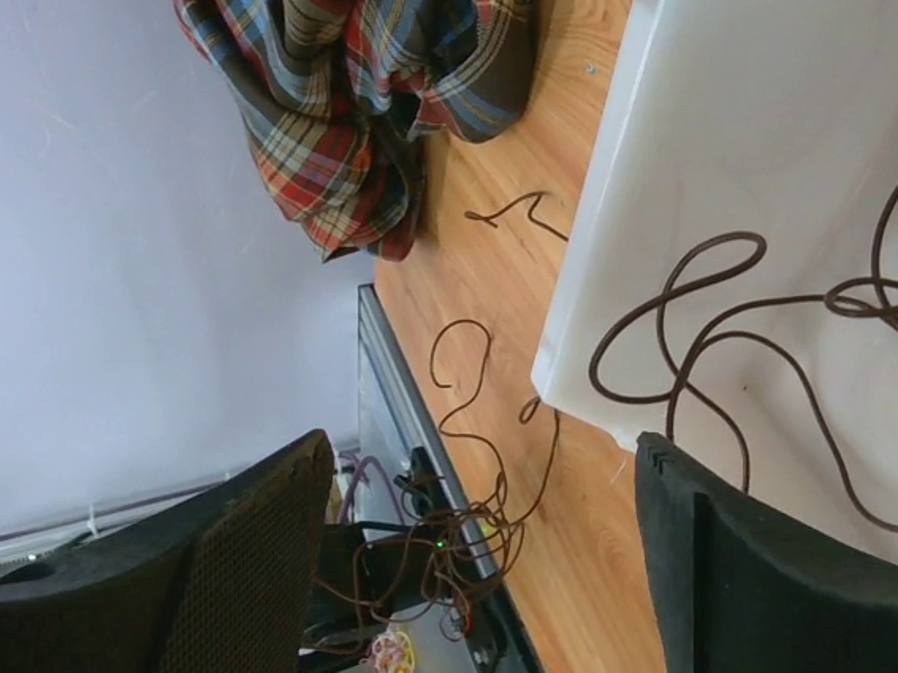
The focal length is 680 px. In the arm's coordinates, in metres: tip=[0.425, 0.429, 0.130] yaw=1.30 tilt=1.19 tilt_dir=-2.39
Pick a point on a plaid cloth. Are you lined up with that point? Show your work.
Plaid cloth: pixel (363, 62)
Spot straight below the gripper: (829, 369)
Gap right in the picture ≈ -0.273 m
Gap up in the picture ≈ 0.089 m
Picture right, in the arm's axes = (cos(yaw), sin(yaw)) = (cos(1.30), sin(1.30)) = (0.267, 0.964)
Picture up, in the arm's axes = (-sin(yaw), cos(yaw)) = (-0.964, 0.267)
Move = gap right * picture right + gap up * picture up = -0.273 * (0.267, 0.964) + 0.089 * (-0.964, 0.267) = (-0.159, -0.239) m
New position = tip + move = (0.425, 0.429) + (-0.159, -0.239) = (0.266, 0.190) m
Length of the move = sqrt((-0.159)^2 + (-0.239)^2) = 0.287 m
Lined up (within 0.02 m)? 0.287 >= 0.02, so no
